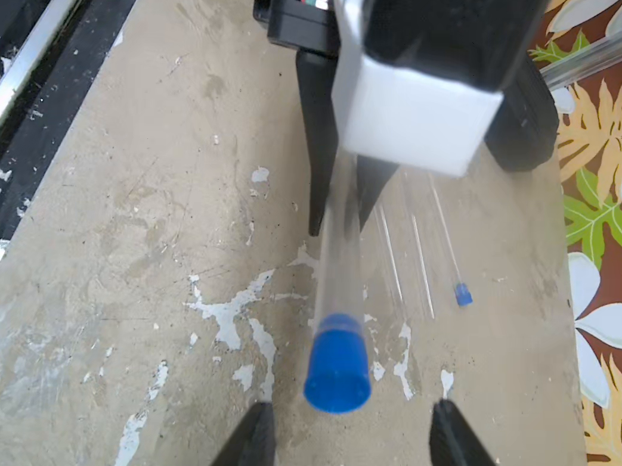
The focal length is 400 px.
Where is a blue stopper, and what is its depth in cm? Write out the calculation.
Position in the image: (336, 397)
Edges: (309, 358), (368, 369)
Span in pixels = sqrt((368 - 309)^2 + (369 - 358)^2) = 60 px
Actual span ≈ 1.5 cm
Distance from the camera = focal length * actual span / span in pixels = 400 * 1.5 / 60 = 10.0 cm
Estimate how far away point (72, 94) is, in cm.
25.3
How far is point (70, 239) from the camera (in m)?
0.234
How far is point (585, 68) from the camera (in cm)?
79.8
